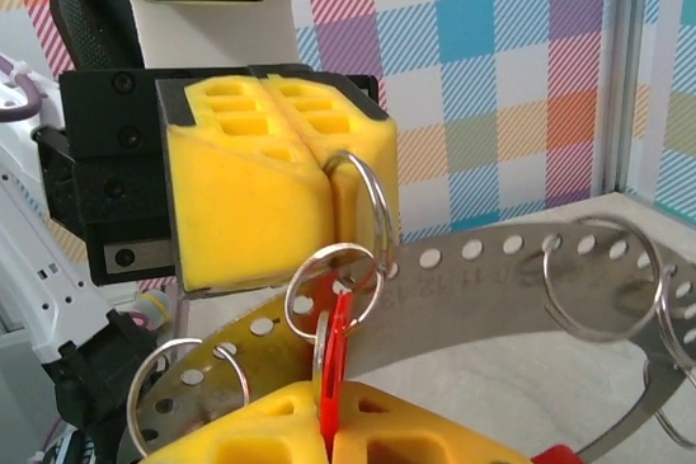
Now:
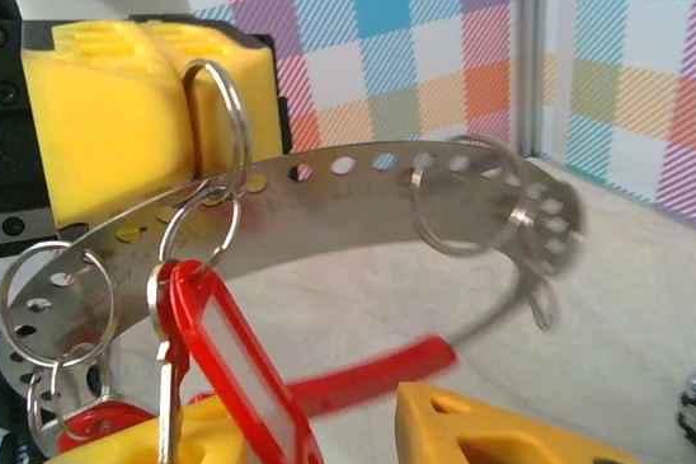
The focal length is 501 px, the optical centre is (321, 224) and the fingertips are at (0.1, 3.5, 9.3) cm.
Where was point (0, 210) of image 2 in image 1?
[114, 241]
